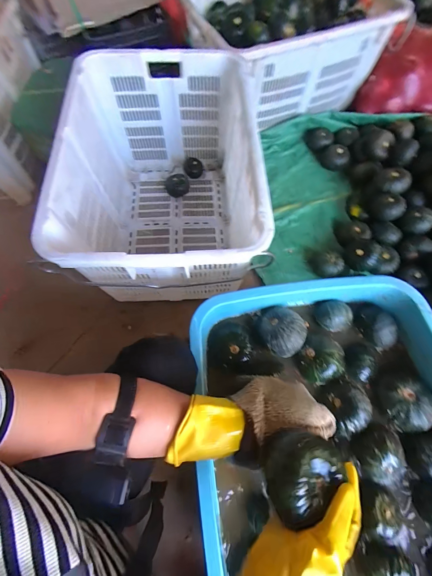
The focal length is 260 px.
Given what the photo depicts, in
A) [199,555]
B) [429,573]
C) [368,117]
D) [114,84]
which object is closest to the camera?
[429,573]

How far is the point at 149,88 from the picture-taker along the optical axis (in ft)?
2.44

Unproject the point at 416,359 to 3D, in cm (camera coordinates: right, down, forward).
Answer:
(42.5, 15.3, 54.1)

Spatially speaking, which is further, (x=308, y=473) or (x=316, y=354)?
(x=316, y=354)

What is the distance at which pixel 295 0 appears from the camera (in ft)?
2.83

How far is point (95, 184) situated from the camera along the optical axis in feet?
2.27

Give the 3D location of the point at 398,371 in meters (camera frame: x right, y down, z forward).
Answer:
(0.348, 0.160, 0.488)

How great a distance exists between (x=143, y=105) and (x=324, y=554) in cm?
102.0

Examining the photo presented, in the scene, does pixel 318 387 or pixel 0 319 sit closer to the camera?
pixel 318 387

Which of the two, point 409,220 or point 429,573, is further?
point 409,220

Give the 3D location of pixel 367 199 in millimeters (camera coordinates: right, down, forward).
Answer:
(519, -304, 876)

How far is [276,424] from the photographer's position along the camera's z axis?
13.26 inches

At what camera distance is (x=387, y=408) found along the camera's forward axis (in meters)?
0.46

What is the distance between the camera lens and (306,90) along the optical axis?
2.978 ft

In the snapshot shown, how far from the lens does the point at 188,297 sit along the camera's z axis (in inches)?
30.78

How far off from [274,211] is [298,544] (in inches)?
34.55

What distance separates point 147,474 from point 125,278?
15.07 inches

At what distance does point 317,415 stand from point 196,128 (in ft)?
3.02

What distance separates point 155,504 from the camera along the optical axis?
0.42 metres

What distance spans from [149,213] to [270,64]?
605 millimetres

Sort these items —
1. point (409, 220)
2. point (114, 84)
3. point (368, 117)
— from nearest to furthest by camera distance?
1. point (114, 84)
2. point (409, 220)
3. point (368, 117)

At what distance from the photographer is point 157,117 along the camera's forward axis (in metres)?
0.81

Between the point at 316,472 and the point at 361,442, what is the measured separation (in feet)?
0.74
